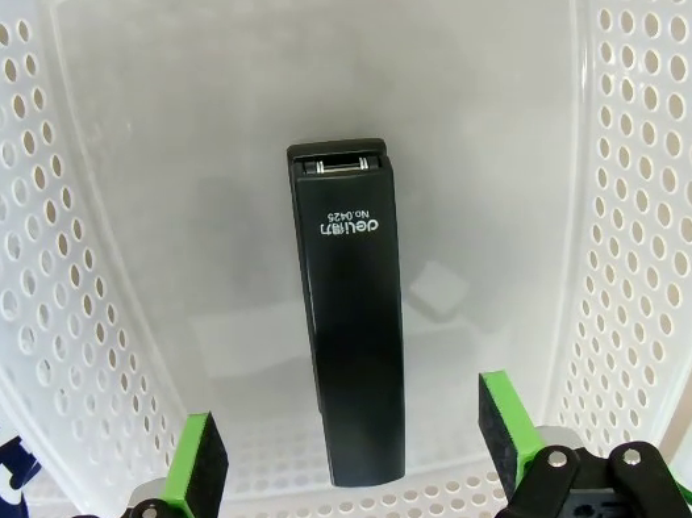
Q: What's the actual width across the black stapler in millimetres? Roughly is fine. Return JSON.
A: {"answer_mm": 27}
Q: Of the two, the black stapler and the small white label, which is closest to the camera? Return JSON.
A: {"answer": "black stapler"}
